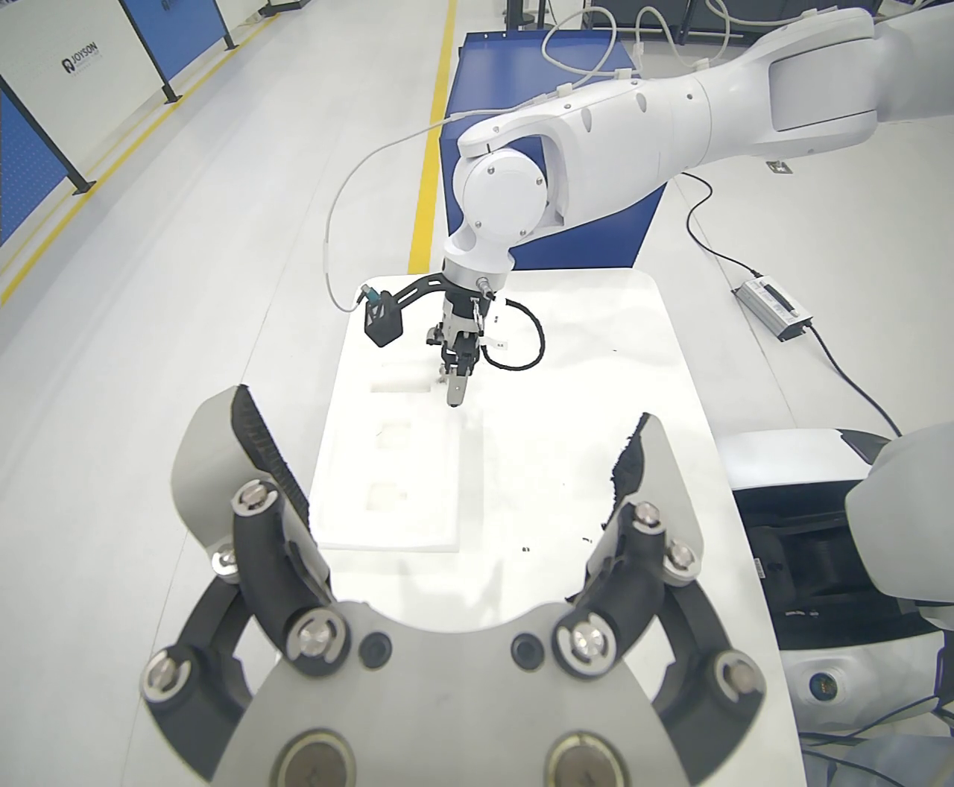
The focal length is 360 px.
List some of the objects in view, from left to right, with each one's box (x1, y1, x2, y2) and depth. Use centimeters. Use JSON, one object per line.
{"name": "blue partition panel", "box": [440, 31, 663, 270], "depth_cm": 78.2}
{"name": "silver power adapter", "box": [733, 276, 812, 341], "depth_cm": 128.8}

